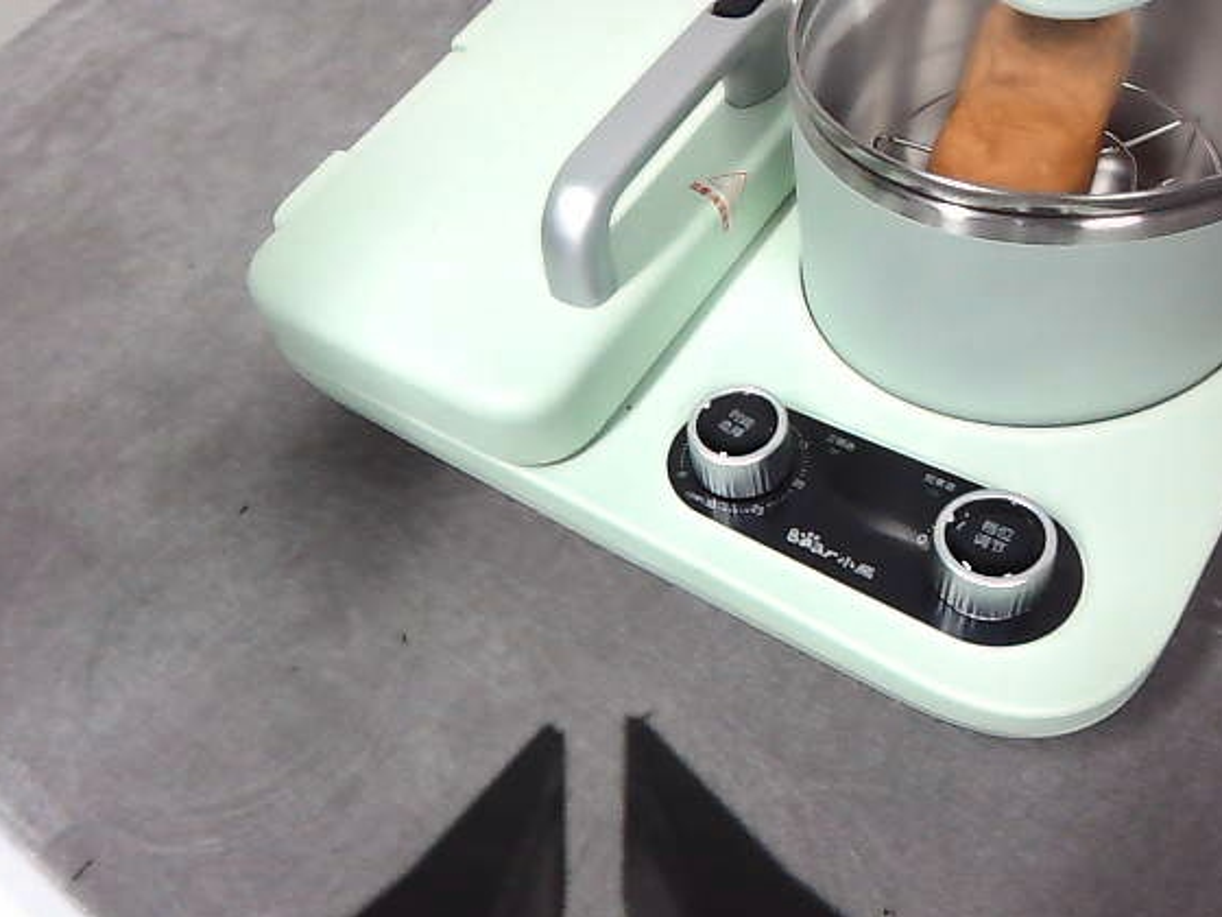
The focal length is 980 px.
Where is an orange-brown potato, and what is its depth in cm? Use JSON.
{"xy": [1028, 99], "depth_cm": 28.4}
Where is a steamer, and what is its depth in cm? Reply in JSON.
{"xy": [1007, 306], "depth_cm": 27.6}
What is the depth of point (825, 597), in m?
0.30
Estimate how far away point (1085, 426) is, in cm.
31.1
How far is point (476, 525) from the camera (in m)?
0.41
